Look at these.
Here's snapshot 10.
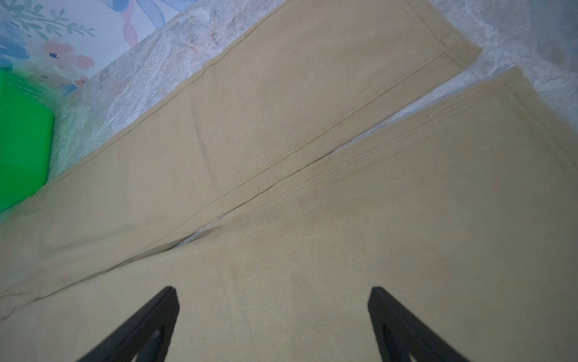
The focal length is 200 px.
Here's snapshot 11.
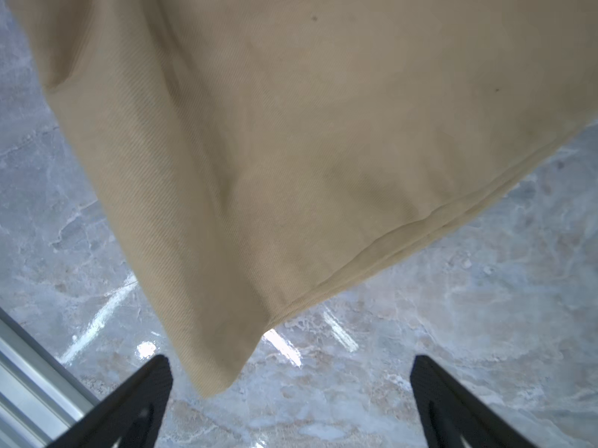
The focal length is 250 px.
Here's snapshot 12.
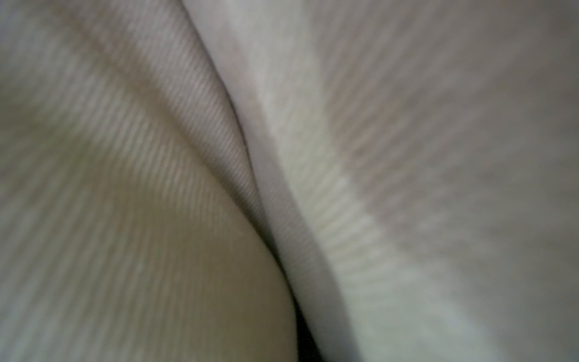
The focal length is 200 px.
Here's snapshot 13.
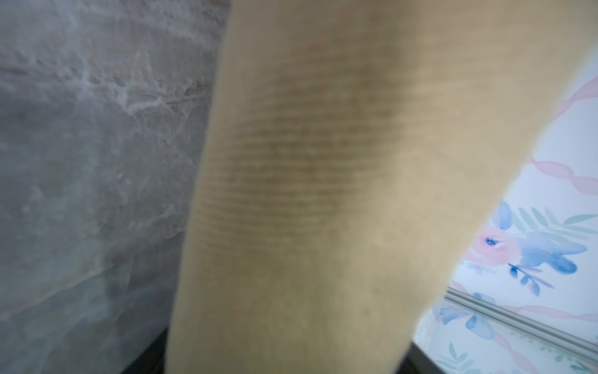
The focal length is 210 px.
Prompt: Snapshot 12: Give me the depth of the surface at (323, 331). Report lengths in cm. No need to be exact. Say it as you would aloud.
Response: Eight centimetres

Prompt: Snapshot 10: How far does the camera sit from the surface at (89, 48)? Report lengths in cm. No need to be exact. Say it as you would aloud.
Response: Forty-two centimetres

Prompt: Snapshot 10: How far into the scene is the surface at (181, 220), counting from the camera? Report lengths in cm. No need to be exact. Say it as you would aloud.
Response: Twenty-eight centimetres

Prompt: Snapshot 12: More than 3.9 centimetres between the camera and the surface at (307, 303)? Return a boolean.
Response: True

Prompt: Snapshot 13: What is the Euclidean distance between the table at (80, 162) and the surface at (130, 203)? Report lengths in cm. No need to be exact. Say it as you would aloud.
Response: Two centimetres

